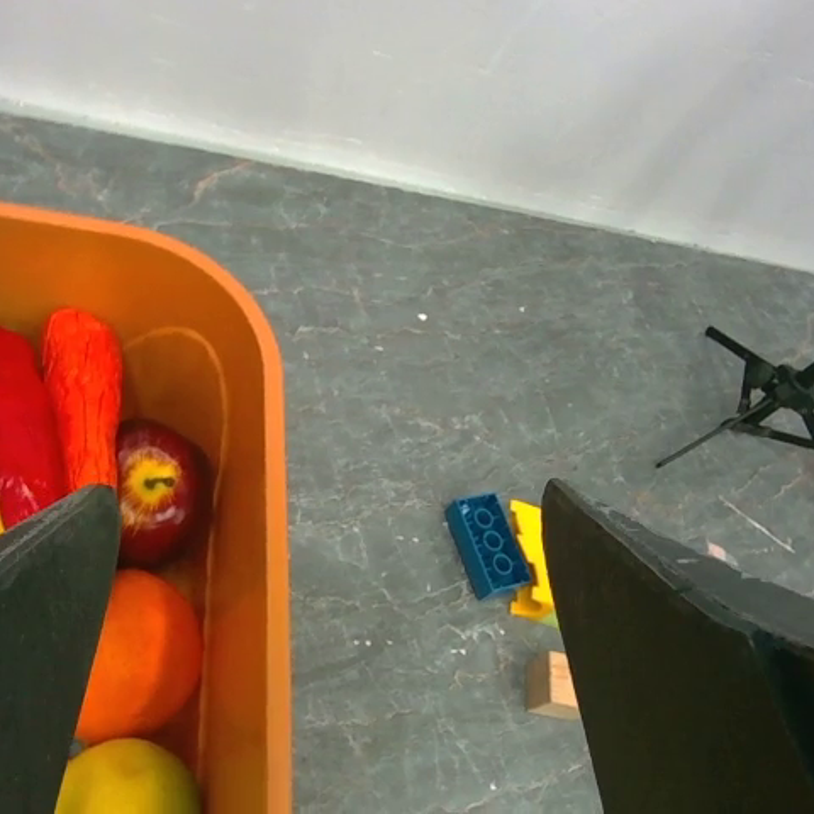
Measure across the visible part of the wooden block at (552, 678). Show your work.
True span ~ 3.7 cm
Edges: (552, 652), (552, 716)
Span in the image = 716 - 652 = 64 px
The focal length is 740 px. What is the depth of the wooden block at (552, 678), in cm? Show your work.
Depth = focal length * true span / span in the image = 740 * 3.7 / 64 = 42.8 cm
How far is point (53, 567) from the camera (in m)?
0.114
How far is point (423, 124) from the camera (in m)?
0.644
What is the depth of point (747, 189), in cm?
72.5
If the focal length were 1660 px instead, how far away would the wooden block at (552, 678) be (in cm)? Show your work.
Depth = focal length * true span / span in the image = 1660 * 3.7 / 64 = 96.0 cm
